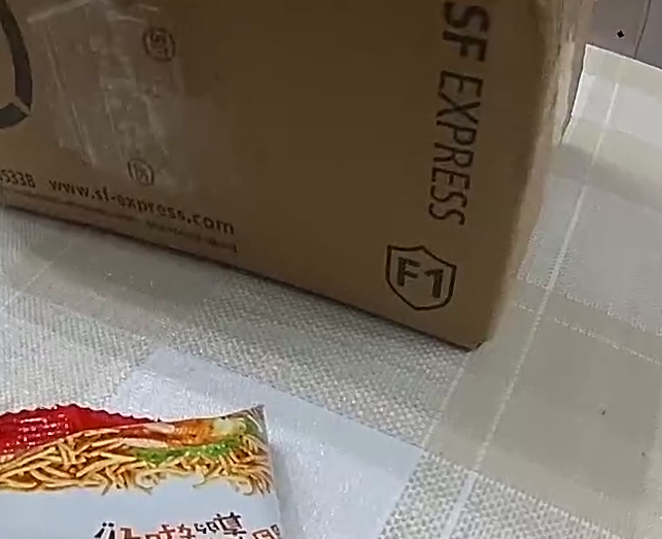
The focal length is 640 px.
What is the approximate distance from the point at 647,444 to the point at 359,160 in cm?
10.8

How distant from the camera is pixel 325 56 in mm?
141

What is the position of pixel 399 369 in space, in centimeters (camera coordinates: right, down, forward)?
(1.9, 2.8, 17.5)

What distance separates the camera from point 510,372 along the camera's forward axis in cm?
17.5

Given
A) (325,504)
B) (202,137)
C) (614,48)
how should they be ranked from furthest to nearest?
1. (614,48)
2. (202,137)
3. (325,504)

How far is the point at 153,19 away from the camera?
0.153 meters

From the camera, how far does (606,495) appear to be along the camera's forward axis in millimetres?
144

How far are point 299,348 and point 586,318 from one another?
0.307ft

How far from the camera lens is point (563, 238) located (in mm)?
228

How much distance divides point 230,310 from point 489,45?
0.112m

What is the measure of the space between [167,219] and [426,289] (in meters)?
0.087

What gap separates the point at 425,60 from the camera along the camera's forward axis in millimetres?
130

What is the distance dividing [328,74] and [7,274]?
0.143 metres

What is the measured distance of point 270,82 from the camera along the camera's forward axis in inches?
6.00

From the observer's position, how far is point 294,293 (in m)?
0.198

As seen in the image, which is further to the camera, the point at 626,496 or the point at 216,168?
the point at 216,168

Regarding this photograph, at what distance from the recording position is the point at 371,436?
15.7 cm

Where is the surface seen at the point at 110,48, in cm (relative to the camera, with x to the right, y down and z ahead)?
(-5.9, -6.6, 16.6)

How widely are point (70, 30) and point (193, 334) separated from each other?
0.101m

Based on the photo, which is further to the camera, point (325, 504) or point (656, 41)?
point (656, 41)

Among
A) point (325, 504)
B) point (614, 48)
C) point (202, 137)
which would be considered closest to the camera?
point (325, 504)

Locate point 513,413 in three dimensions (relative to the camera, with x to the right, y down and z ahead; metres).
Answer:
(0.050, 0.037, 0.163)

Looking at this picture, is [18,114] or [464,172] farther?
[18,114]
